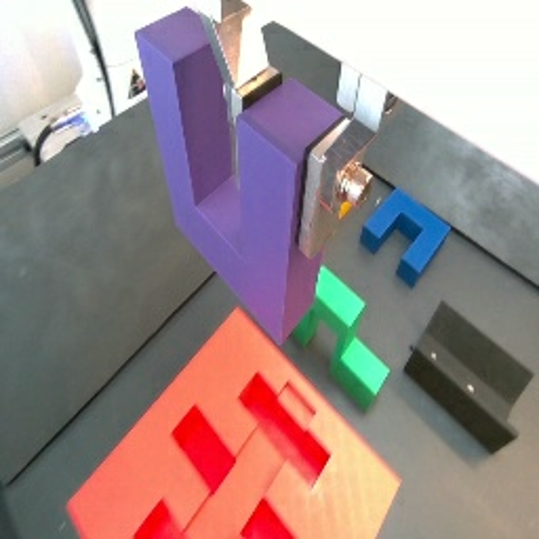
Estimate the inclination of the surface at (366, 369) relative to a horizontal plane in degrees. 1
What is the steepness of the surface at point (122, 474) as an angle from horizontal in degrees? 0
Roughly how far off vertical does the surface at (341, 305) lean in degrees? 89
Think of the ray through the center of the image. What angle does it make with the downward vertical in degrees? 39
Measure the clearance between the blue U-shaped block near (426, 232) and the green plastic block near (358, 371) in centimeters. 13.9
